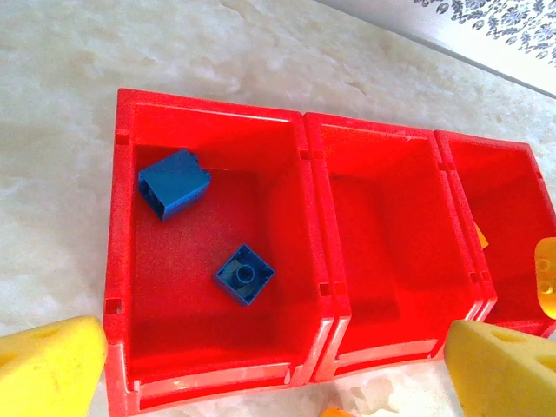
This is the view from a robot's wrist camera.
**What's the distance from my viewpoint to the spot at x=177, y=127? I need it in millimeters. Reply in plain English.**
Its depth is about 224 mm.

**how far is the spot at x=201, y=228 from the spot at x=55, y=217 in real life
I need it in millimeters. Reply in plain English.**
Straight line: 100 mm.

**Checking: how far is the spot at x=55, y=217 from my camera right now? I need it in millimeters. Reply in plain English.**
That's 235 mm.

